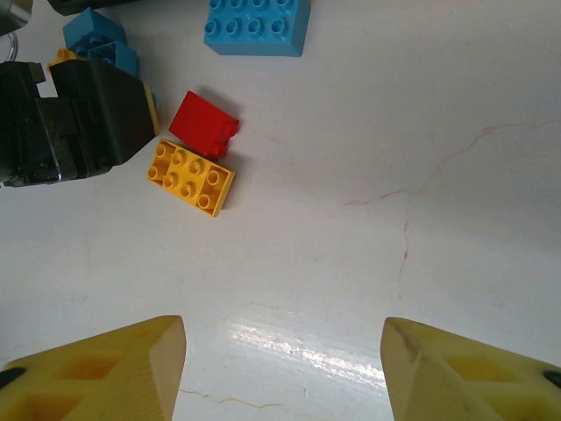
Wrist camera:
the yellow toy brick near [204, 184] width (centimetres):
3
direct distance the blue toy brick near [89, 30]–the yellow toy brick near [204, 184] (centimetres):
15
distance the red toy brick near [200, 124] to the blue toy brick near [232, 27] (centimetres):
6
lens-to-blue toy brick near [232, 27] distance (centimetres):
22
